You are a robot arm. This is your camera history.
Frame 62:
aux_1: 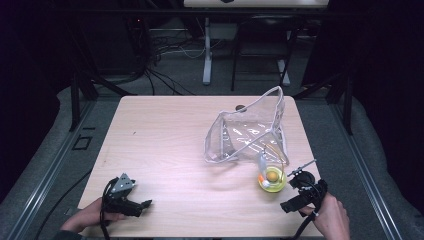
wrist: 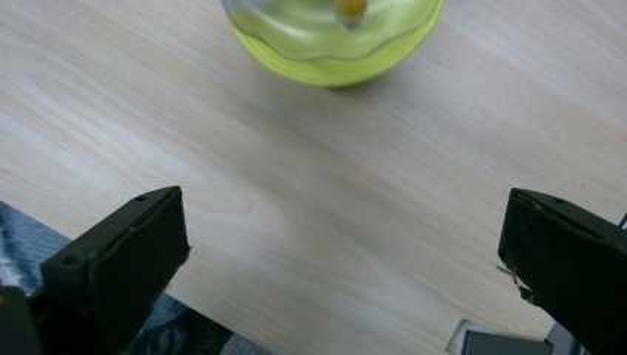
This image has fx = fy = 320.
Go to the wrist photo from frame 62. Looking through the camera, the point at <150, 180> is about 16.3 cm away.
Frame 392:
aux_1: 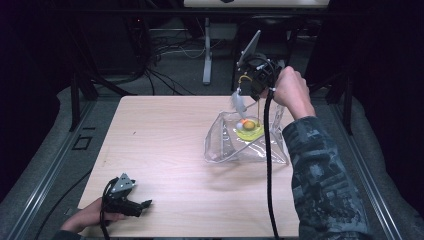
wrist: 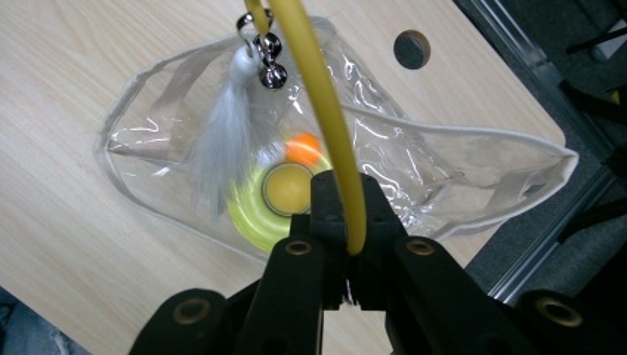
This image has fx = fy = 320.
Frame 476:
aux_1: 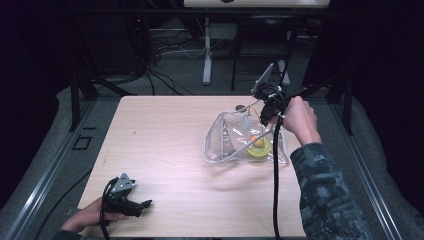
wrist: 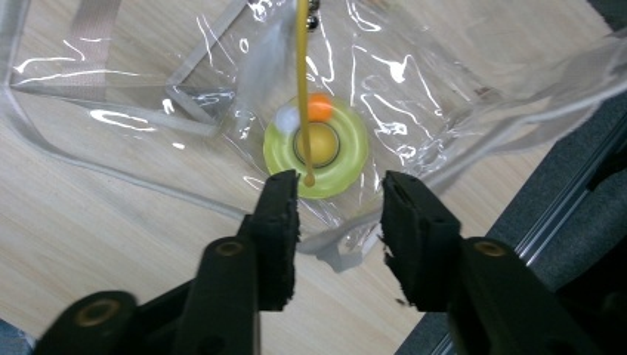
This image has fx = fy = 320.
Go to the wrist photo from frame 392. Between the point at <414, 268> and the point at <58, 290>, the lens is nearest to the point at <414, 268>.
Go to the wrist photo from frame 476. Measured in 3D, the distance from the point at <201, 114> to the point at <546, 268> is 129.0 cm.
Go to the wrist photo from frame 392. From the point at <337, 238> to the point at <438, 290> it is 3.0 cm.
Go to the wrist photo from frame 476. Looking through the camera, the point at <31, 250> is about 28.7 cm away.
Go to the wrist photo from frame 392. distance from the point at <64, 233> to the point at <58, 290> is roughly 6.3 cm
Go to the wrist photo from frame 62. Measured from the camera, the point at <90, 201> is 16.4 cm away.
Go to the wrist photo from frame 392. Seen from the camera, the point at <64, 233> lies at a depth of 34.6 cm.
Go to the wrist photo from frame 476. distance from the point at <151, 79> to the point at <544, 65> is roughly 39.9 cm
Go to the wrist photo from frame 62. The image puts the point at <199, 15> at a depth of 15.7 cm.
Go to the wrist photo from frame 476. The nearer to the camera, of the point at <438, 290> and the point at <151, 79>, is the point at <438, 290>.
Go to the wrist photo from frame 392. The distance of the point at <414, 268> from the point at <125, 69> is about 38.8 cm.
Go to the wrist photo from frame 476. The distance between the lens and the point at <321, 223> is 32.1 cm.
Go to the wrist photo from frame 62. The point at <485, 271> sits 16.4 cm from the camera.
